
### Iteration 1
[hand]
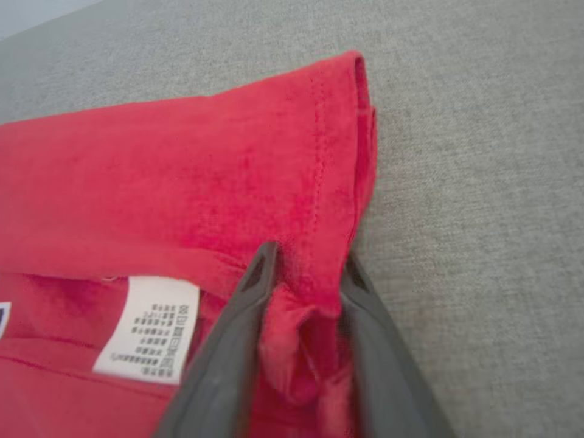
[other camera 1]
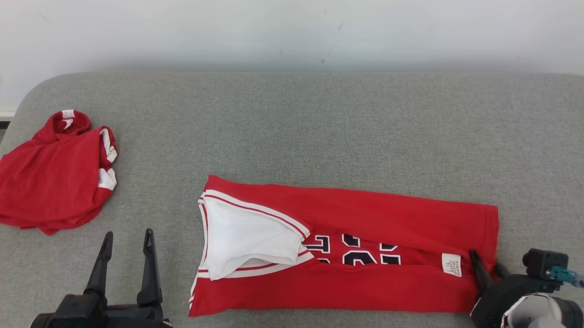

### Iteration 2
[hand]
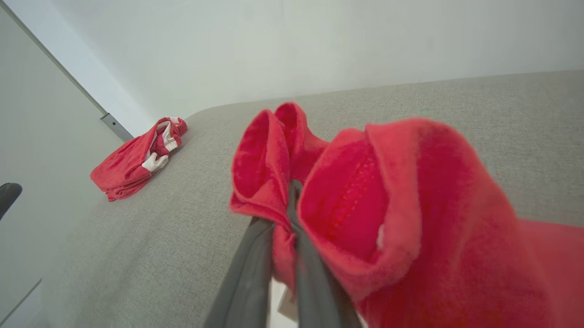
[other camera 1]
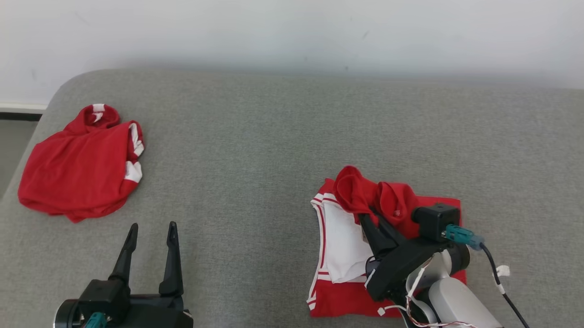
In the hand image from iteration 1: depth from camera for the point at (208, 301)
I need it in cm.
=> Roughly 10.1 cm.
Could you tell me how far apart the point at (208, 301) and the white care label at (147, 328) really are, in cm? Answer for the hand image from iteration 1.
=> Roughly 2.1 cm.
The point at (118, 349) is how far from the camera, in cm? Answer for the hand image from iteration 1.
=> Roughly 9.7 cm.
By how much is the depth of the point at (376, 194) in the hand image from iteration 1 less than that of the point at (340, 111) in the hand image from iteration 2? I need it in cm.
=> 20.2 cm.
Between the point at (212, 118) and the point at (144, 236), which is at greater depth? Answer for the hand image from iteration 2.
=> The point at (212, 118).
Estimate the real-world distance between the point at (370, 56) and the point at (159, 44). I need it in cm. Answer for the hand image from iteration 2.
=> Roughly 63.1 cm.
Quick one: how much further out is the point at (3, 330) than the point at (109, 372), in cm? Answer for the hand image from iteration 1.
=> Roughly 2.1 cm.
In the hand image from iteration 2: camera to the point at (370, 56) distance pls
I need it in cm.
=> Roughly 43.9 cm.
